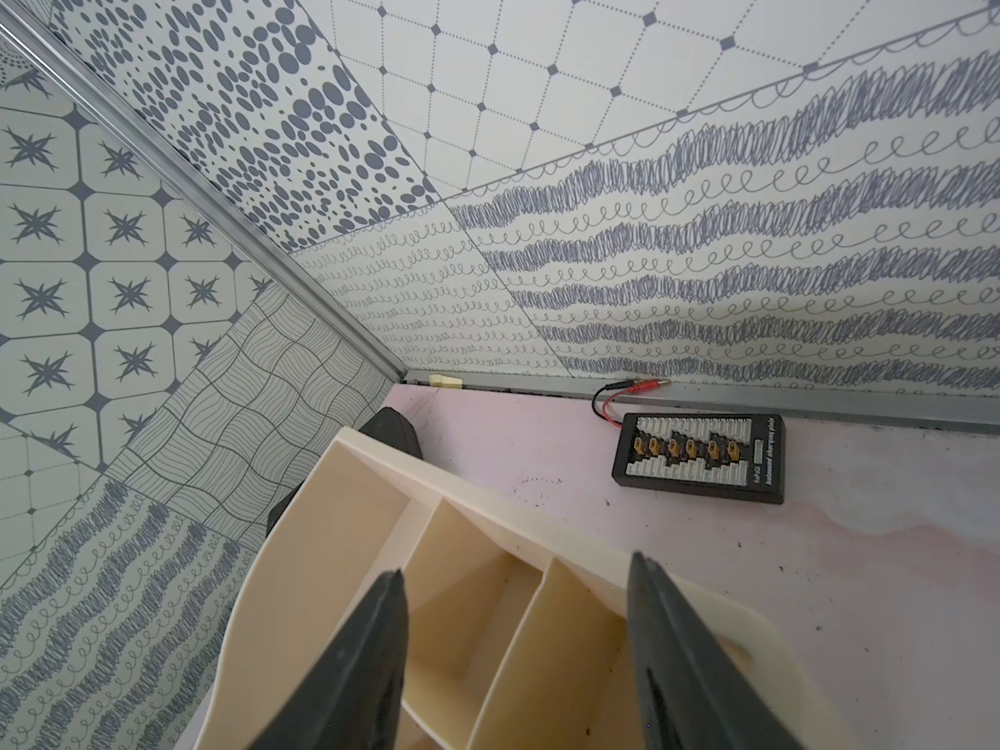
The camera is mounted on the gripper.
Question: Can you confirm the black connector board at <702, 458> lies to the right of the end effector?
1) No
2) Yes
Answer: 2

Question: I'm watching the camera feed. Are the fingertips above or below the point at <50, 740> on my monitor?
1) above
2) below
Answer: 1

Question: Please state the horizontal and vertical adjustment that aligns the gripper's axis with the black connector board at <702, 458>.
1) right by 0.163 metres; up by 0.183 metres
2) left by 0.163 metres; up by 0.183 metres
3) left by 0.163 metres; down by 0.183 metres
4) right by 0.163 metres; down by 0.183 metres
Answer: 4

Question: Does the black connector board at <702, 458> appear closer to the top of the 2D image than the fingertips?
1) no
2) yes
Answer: 2

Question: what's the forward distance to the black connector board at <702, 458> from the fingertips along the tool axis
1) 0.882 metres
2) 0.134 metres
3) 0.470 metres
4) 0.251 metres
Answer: 4

